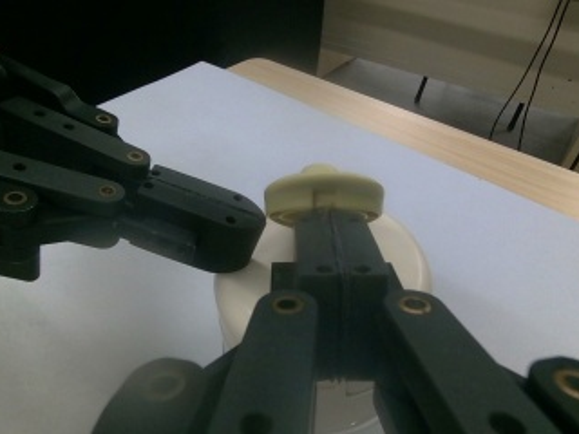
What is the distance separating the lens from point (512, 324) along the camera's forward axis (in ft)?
0.803

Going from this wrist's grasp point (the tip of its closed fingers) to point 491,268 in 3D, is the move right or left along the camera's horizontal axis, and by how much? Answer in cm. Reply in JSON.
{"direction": "right", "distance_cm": 13.4}

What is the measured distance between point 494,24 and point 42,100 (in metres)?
1.423

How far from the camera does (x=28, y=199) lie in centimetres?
9.3

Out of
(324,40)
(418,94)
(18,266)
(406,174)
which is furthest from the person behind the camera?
(418,94)

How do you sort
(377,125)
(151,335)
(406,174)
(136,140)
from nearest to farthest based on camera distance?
(151,335), (406,174), (136,140), (377,125)

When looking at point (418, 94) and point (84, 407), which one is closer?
point (84, 407)

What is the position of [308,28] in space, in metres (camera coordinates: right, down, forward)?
(0.062, -0.614, 1.271)

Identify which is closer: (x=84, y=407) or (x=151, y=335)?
(x=84, y=407)

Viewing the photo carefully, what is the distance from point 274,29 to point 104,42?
1.696ft

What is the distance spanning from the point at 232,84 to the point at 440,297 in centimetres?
36.1

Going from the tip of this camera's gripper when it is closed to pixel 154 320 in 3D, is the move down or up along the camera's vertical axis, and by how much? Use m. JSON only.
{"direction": "down", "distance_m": 0.060}

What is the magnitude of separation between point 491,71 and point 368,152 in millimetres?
1169

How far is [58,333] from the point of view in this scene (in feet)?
0.812

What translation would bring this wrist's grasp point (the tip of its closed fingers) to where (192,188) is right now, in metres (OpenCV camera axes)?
(-0.038, -0.015, 0.006)

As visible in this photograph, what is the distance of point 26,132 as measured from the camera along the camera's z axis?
0.378 ft

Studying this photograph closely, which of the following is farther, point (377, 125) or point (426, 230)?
point (377, 125)

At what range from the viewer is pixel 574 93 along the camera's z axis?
1.210 meters

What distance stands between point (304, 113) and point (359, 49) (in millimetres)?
1250

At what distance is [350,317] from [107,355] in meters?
0.211

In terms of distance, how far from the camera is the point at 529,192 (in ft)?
1.209

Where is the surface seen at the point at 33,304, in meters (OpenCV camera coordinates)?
(-0.172, 0.059, 0.263)

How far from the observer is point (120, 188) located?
10.8 centimetres

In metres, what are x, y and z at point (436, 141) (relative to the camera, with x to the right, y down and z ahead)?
(0.162, -0.083, 0.432)

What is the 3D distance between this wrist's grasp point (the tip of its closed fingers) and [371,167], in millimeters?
265

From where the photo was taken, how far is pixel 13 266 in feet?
0.387

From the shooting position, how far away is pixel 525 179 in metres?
0.382
